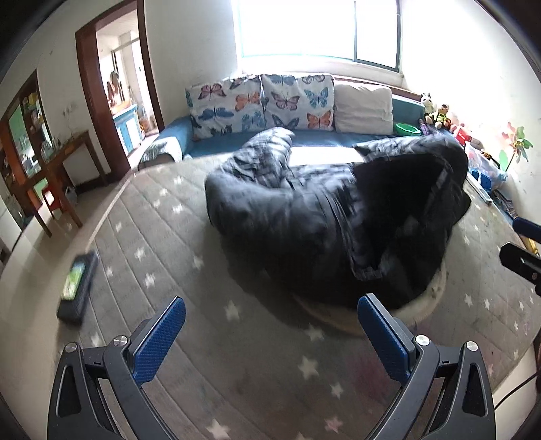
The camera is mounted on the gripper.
The point at (431, 305) — depth, in cm? Just the number. 22.2
The point at (358, 122) — depth, in cm? Just the number. 145.8
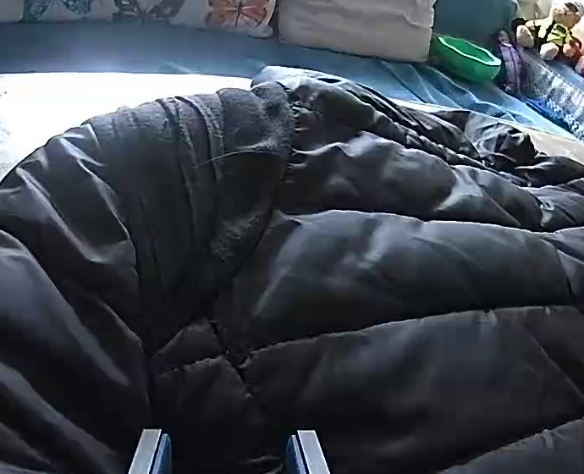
The point at (426, 460) — depth, in cm? Just the number. 14.3
The point at (250, 8) — depth, in cm? Just the number. 147.3
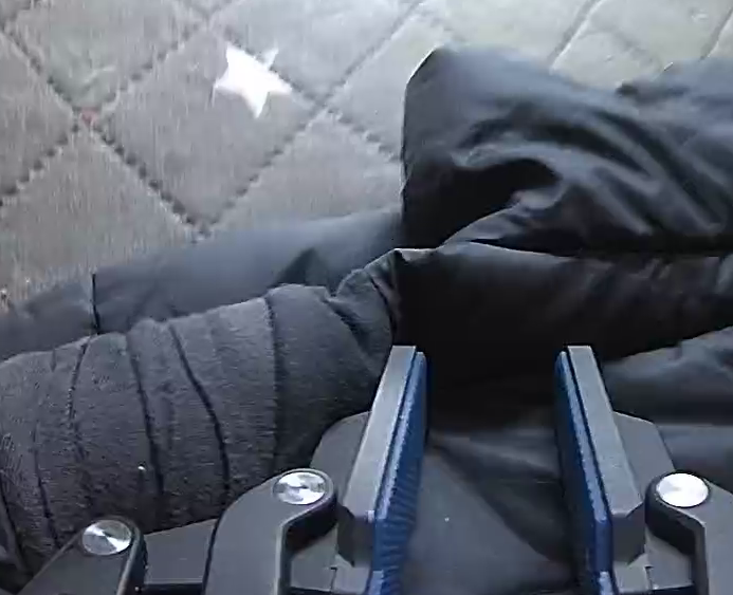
The point at (365, 566) — depth, in cm? Just the number. 8.0
The point at (20, 408) — depth, in cm? Just the number. 12.3
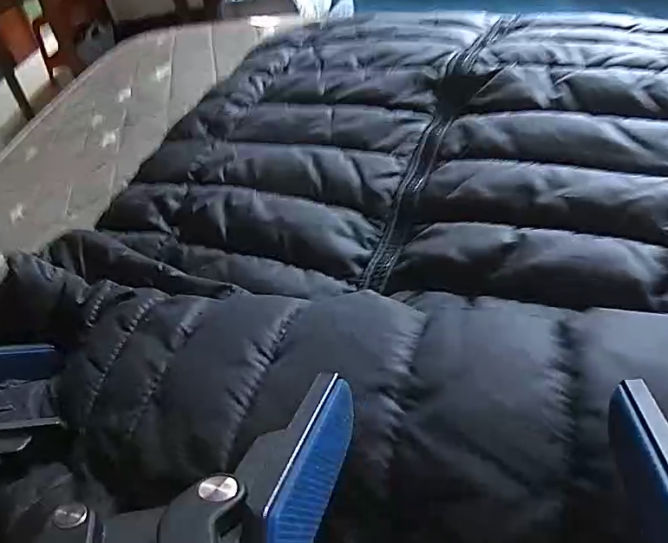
The point at (190, 258) — depth, in cm? Just the number. 28.4
The point at (37, 188) — depth, in cm? Just the number. 48.6
